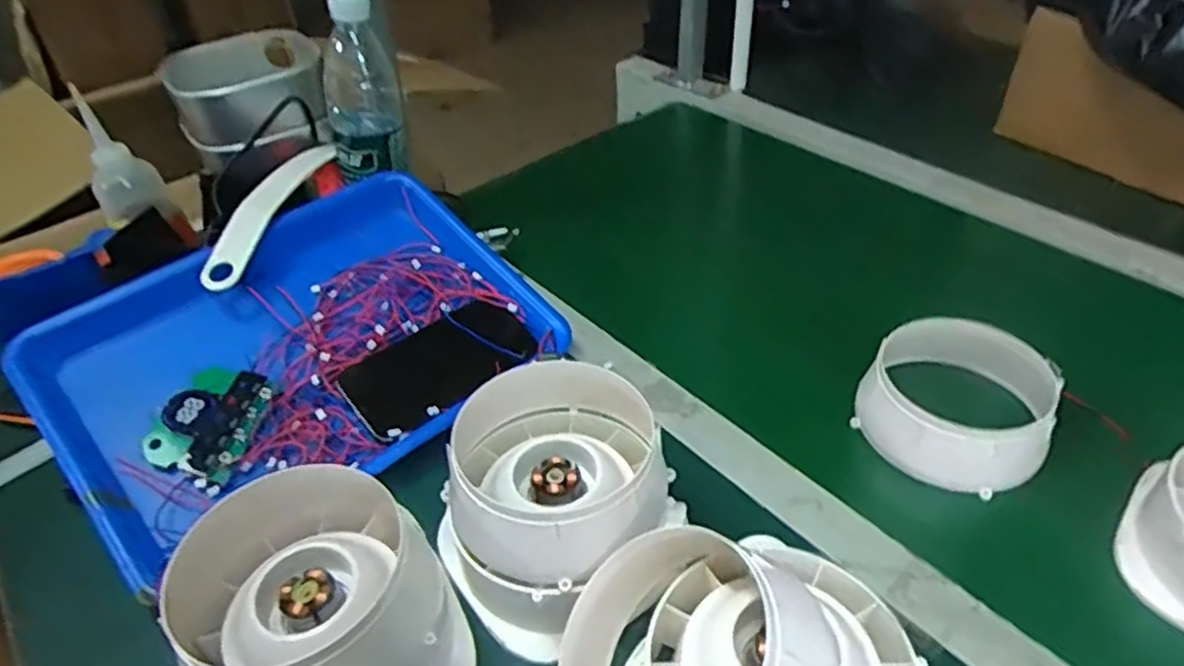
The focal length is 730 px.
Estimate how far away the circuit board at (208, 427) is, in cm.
51.8
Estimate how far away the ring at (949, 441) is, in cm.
50.9
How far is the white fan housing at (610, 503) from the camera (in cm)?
44.4
